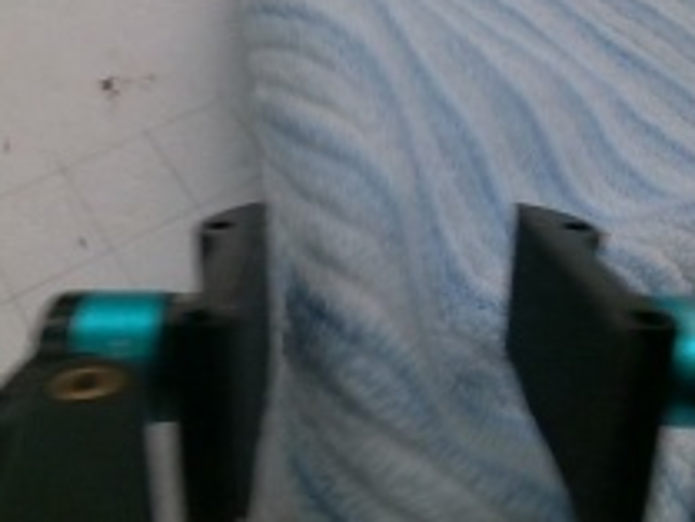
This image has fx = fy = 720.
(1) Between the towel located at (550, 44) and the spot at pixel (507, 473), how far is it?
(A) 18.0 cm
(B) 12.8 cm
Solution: B
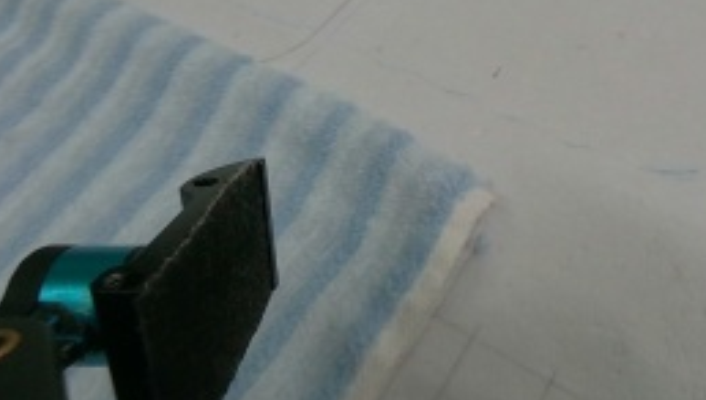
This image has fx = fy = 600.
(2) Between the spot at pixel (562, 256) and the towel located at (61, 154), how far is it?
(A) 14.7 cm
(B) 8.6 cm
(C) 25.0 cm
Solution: A
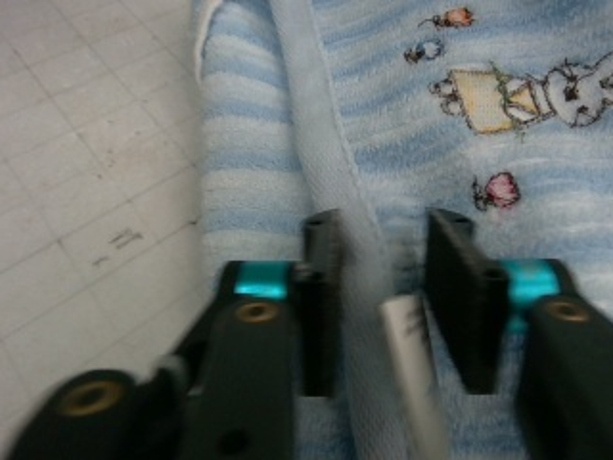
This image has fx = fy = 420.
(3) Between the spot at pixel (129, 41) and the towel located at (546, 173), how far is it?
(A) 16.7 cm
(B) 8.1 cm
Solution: A
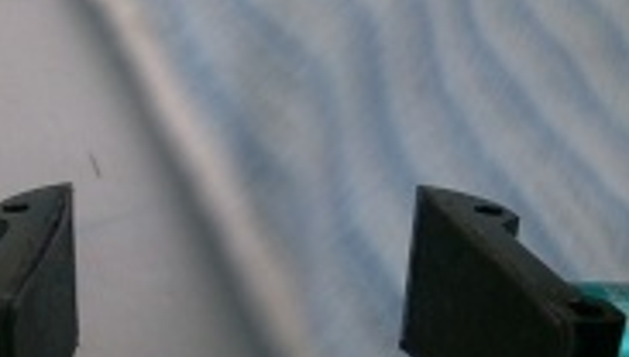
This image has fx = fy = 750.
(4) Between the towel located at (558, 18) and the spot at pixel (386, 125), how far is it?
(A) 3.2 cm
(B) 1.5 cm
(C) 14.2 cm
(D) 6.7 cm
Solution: D
